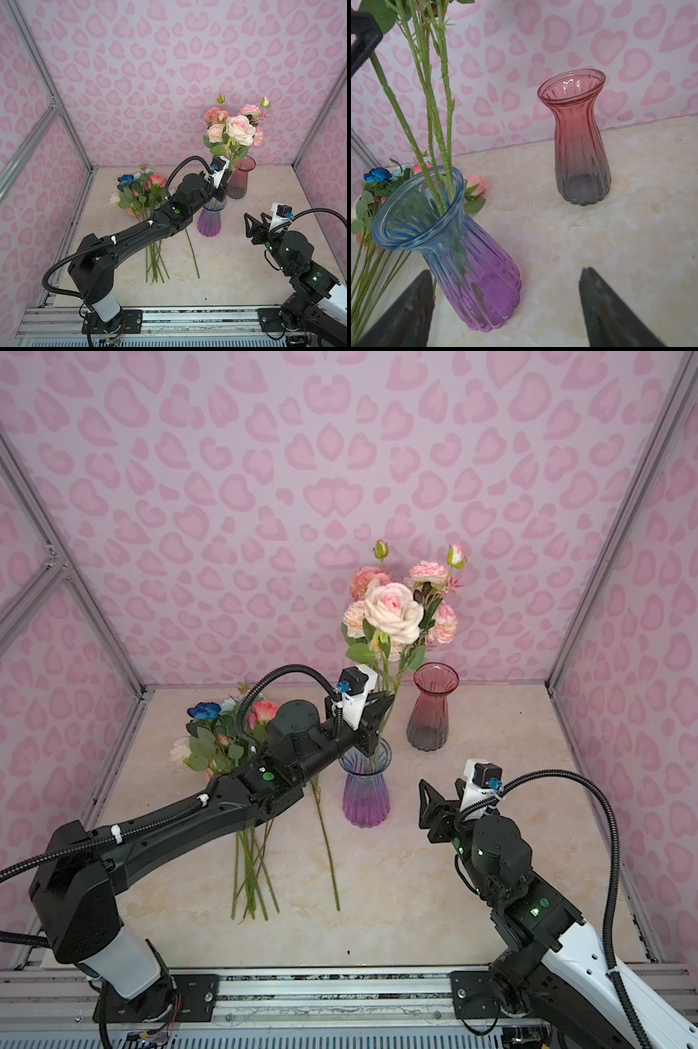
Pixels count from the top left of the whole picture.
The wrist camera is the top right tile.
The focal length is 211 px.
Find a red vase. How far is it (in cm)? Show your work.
Pixel: (577, 141)
Opposite edges: (570, 70), (577, 204)
Apparent span = sqrt((577 - 570)^2 + (204 - 70)^2) = 134 px
Actual span: about 22.7 cm
Distance = focal length * actual span / apparent span = 211 * 22.7 / 134 = 35.7 cm
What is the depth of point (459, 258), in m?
0.230
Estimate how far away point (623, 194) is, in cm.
40.1
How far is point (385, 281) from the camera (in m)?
0.438
